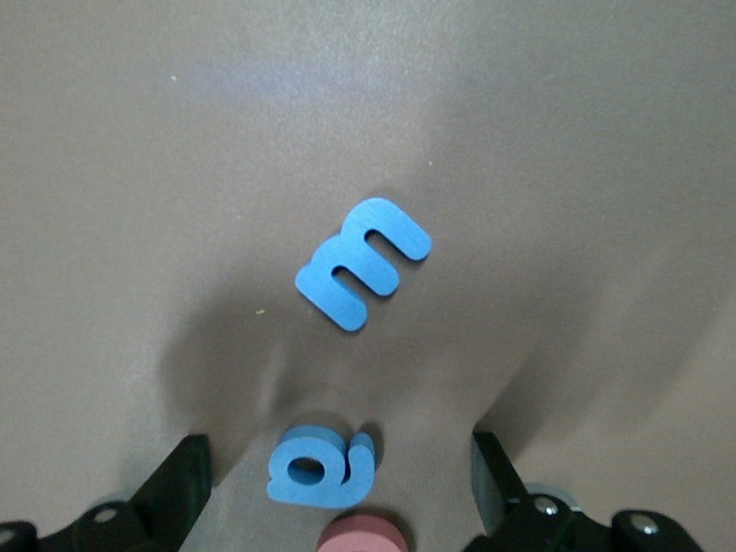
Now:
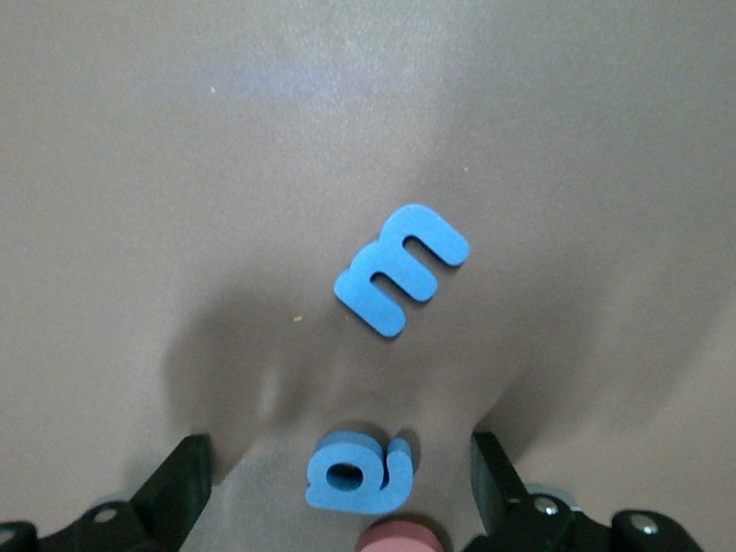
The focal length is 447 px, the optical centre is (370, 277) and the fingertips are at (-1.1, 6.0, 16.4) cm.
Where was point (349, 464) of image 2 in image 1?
[310, 458]
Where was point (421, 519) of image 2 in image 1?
[384, 513]
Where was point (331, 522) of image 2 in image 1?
[294, 516]
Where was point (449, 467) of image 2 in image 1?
[412, 462]
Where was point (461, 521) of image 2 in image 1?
[425, 516]
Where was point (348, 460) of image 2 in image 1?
[310, 454]
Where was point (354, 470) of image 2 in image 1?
[316, 465]
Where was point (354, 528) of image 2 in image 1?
[317, 522]
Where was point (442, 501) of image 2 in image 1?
[405, 496]
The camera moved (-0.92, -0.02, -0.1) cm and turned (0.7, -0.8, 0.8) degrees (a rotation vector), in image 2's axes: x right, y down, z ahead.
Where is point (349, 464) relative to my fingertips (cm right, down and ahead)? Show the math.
Same point in image 1: (310, 458)
Lens distortion: small
Without the rotation = (310, 458) rotated by (-0.7, 0.8, -0.8) degrees = (319, 465)
Parallax in x = 319 - 349 = -30 px
Pixels from centre = 319 - 370 = -51 px
Depth = (focal length × move right - pixels from centre × move ahead) / parallax = (447 × (-0.92) - (-51) × (-0.1)) / (-30) = (-411.24 - 5.1) / (-30) = -416.34 / (-30) = 13.9 cm
Right of the camera = (x - centre x) × depth / focal length = (349 - 370) × 13.9 / 447 = -0.7 cm
Down from the camera = (y - centre y) × depth / focal length = (464 - 277) × 13.9 / 447 = 5.8 cm
From the fingertips = (right, down, depth) - fingertips = (-0.7, 5.8, 13.9) - (-1.1, 6.0, 16.4) = (0.4, -0.2, -2.5) cm
Between the fingers? yes
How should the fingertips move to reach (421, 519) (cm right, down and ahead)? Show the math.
Same point in image 1: (384, 513)
Lens distortion: small
Without the rotation = (384, 513) rotated by (-0.7, 0.8, -0.8) degrees = (394, 520)
Parallax in x = 394 - 421 = -27 px
Pixels from centre = 394 - 370 = 24 px
Depth = (focal length × move right - pixels from centre × move ahead) / parallax = (447 × (-0.92) - 24 × (-0.1)) / (-27) = (-411.24 - (-2.4)) / (-27) = -408.84 / (-27) = 15.1 cm
Right of the camera = (x - centre x) × depth / focal length = (421 - 370) × 15.1 / 447 = 1.7 cm
Down from the camera = (y - centre y) × depth / focal length = (519 - 277) × 15.1 / 447 = 8.2 cm
From the fingertips = (right, down, depth) - fingertips = (1.7, 8.2, 15.1) - (-1.1, 6.0, 16.4) = (2.8, 2.2, -1.3) cm
Between the fingers? no
